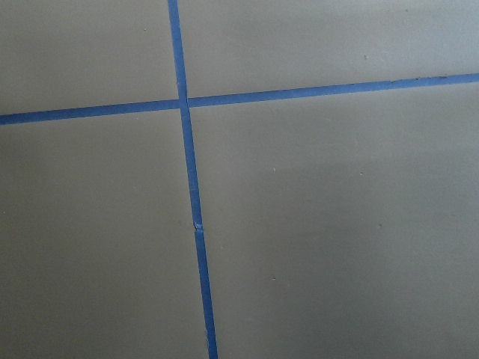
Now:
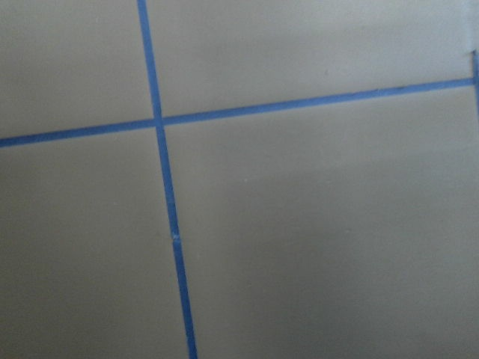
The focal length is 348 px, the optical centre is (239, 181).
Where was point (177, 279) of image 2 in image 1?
[198, 270]
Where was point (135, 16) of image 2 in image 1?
out of view
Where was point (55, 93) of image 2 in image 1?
[72, 66]
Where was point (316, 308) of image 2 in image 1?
[340, 305]
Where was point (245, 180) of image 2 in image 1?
[274, 169]
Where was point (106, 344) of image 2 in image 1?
[122, 335]
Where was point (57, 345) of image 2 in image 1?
[70, 334]
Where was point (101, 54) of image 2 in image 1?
[124, 26]
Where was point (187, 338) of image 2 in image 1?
[206, 331]
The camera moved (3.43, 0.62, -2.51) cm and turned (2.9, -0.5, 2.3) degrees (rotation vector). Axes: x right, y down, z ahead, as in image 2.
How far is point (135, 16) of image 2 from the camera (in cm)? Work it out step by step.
Same point in image 1: out of view, so can't triangulate
Depth ~ 40.1 cm
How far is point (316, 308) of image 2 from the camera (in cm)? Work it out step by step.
Same point in image 1: (340, 305)
Lens distortion: small
Without the rotation = (340, 305) rotated by (-2.9, 0.5, -2.3) degrees = (351, 321)
Shift in x = 351 - 316 = 35 px
Pixels from centre = 351 - 239 = 112 px
Depth = (focal length * move right - pixels from centre * move ahead) / shift = (348 * 3.43 - 112 * (-2.51)) / 35 = (1193.64 - (-281.12)) / 35 = 1474.76 / 35 = 42.1 cm
